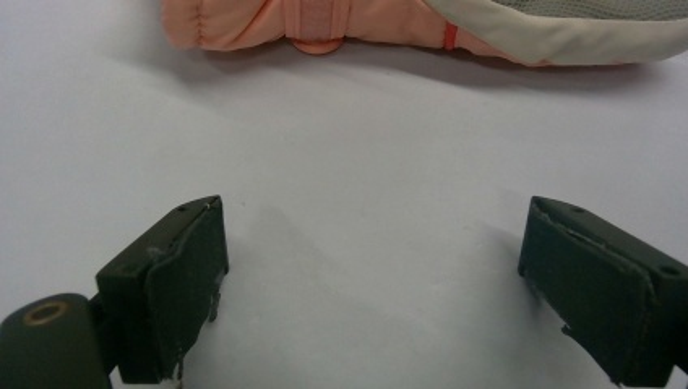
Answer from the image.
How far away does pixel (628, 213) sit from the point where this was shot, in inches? 4.5 in
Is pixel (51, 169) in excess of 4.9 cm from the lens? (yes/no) yes
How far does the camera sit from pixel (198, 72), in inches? 5.4 in
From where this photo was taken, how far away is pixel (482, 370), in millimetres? 92 mm
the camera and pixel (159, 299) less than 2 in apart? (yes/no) no
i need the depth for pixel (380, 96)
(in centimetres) 13.3 cm
